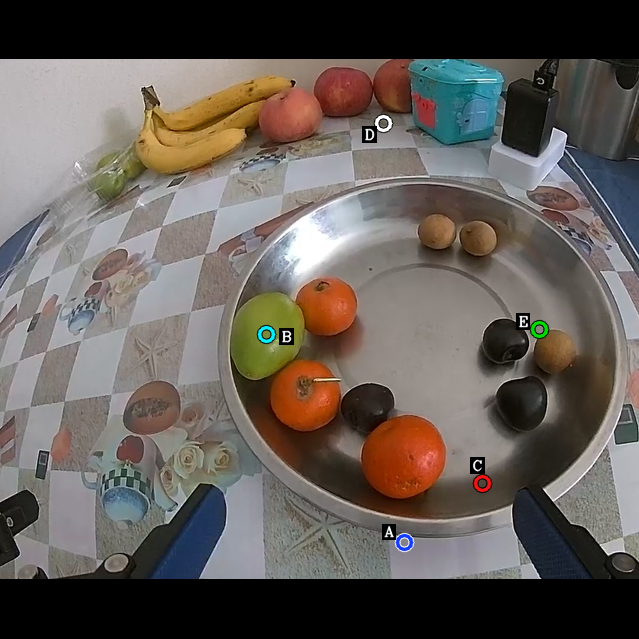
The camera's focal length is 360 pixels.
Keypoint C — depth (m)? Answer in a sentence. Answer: The depth is 0.15 meters.
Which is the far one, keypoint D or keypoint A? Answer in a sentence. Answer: Keypoint D is further.
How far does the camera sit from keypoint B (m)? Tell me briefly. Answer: 0.18 meters.
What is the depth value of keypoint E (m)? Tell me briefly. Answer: Close to 0.19 meters.
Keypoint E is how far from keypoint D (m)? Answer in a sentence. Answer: It's about 0.31 meters.
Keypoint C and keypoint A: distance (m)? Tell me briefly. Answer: Approximately 0.05 meters.
